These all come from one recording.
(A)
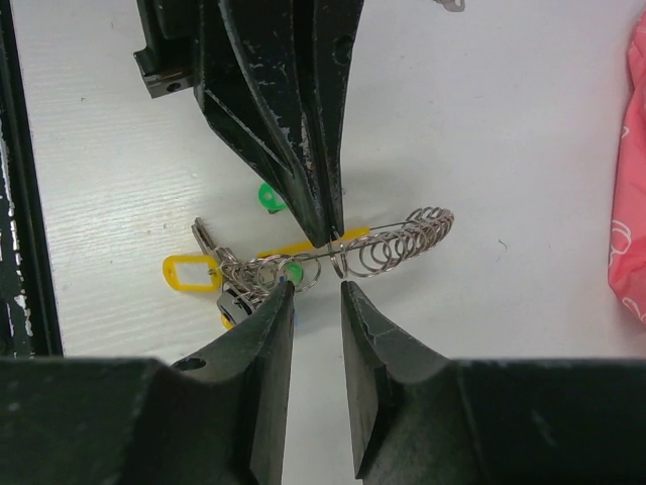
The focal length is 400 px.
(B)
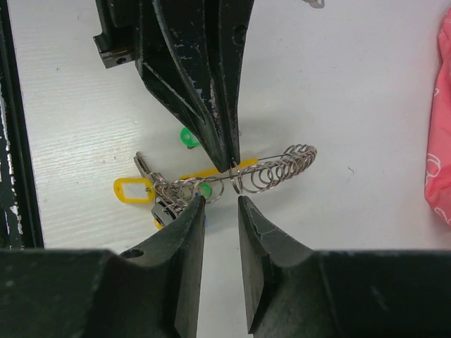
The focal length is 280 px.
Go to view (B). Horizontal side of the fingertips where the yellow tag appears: left
